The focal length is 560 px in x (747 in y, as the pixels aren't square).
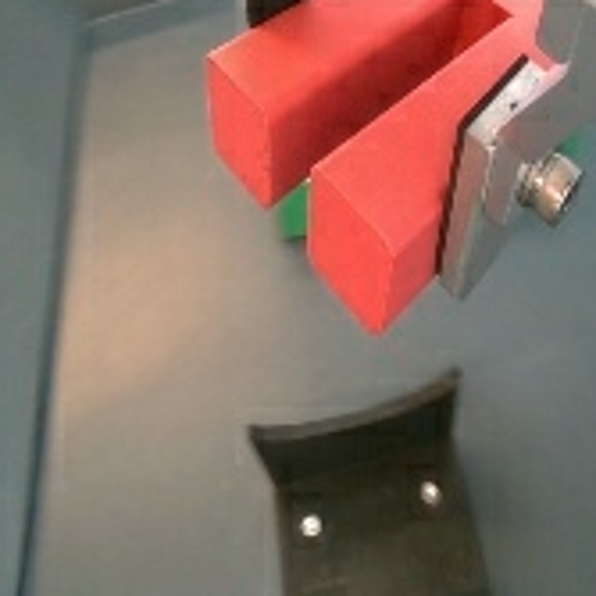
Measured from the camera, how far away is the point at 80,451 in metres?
0.407

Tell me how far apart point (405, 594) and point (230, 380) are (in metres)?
0.163

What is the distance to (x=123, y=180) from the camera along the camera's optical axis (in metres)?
0.502

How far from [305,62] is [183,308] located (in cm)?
31.8

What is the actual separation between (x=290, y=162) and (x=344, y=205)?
1.05 inches

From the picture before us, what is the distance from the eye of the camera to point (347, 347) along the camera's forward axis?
1.322 feet

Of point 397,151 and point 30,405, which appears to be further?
point 30,405

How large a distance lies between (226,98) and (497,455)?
28.4 cm

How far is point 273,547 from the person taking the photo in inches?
14.10

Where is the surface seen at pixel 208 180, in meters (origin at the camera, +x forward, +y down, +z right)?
(0.486, -0.077, -0.076)

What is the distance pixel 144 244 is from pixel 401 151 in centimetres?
37.5

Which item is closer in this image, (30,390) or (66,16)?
(30,390)

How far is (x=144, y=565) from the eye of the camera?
14.50 inches

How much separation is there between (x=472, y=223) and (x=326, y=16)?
0.210 feet

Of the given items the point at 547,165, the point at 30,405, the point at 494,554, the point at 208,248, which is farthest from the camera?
the point at 208,248

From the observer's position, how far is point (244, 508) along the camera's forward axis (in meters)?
0.371

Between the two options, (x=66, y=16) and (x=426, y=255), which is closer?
(x=426, y=255)

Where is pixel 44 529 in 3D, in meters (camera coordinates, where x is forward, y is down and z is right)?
(0.389, 0.116, -0.168)

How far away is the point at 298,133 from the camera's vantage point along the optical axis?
139 mm

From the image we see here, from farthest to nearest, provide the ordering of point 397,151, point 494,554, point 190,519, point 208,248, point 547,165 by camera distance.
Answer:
point 208,248 > point 190,519 > point 494,554 > point 397,151 > point 547,165

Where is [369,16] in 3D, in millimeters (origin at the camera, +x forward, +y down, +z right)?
(148, -58, 19)

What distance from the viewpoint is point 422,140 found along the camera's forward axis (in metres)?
0.127

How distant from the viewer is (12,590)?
0.367 metres
